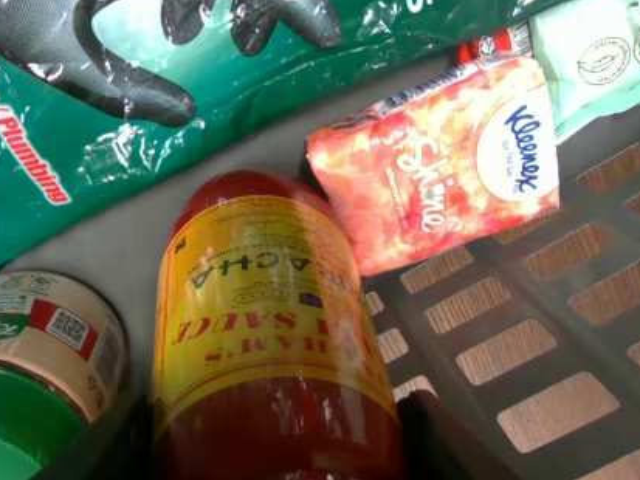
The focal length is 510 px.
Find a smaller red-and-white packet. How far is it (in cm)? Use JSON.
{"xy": [436, 164], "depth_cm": 16.2}
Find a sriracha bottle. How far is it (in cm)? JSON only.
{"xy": [281, 443], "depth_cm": 7.7}
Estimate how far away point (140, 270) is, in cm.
20.0
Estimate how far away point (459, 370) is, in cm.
14.8
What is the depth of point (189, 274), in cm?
11.3
